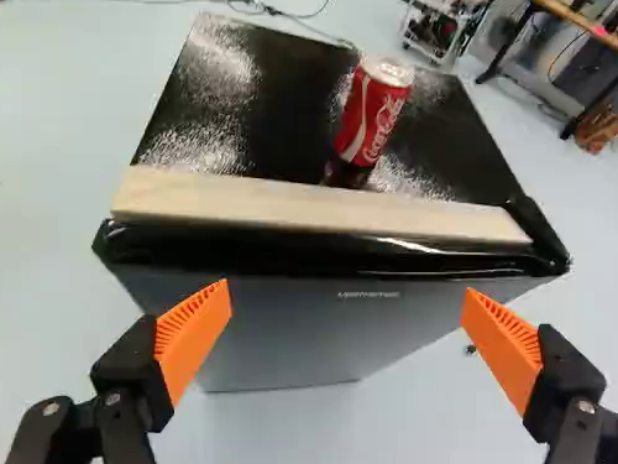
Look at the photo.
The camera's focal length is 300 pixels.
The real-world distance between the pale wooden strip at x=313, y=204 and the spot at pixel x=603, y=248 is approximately 2.192 metres.
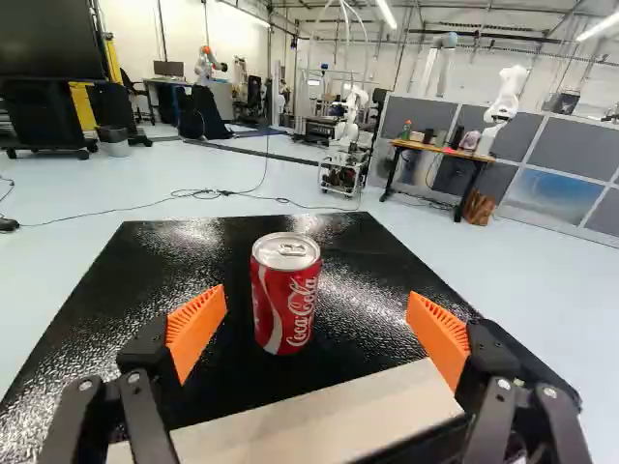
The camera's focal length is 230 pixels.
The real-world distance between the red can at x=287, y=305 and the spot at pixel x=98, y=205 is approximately 2.700 metres.
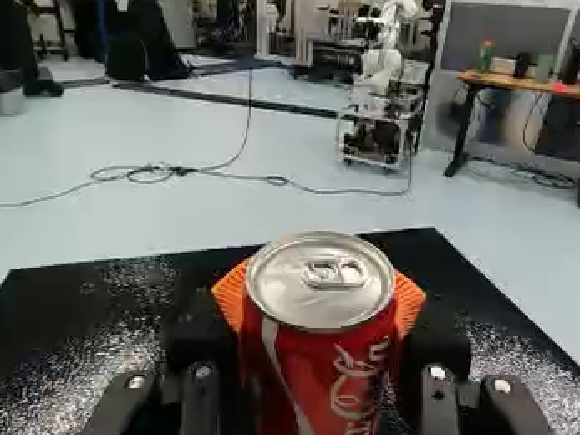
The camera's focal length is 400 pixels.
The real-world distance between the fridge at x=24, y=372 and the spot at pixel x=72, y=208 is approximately 2.086 metres.
